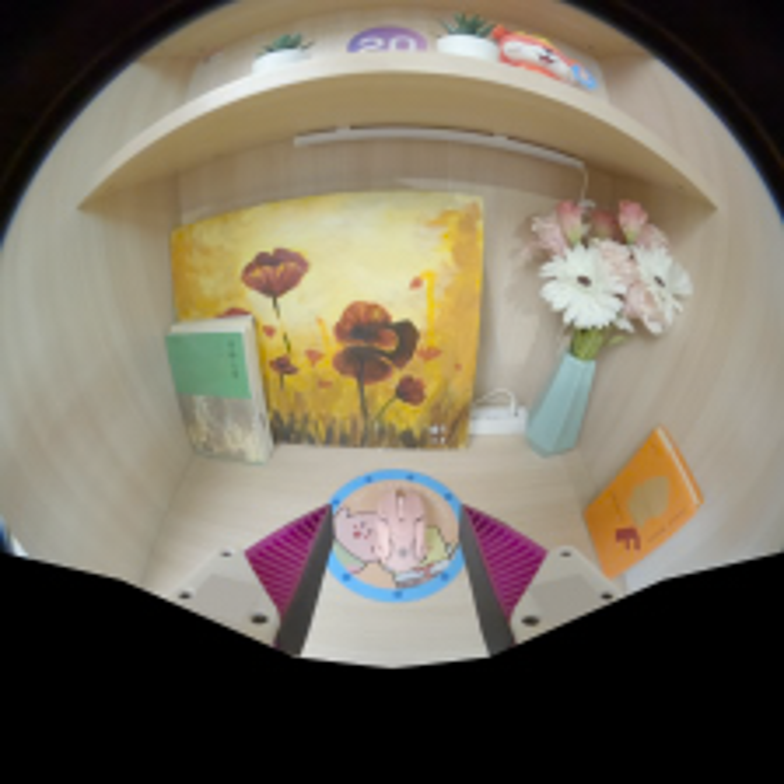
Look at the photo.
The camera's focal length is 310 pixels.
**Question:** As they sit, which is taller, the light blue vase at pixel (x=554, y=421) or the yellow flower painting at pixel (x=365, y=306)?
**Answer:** yellow flower painting

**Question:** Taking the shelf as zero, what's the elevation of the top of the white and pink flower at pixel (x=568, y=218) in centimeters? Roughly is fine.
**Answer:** 41

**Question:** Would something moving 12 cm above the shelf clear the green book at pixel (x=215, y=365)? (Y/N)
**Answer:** N.

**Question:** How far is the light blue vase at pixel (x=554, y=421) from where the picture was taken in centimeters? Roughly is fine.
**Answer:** 44

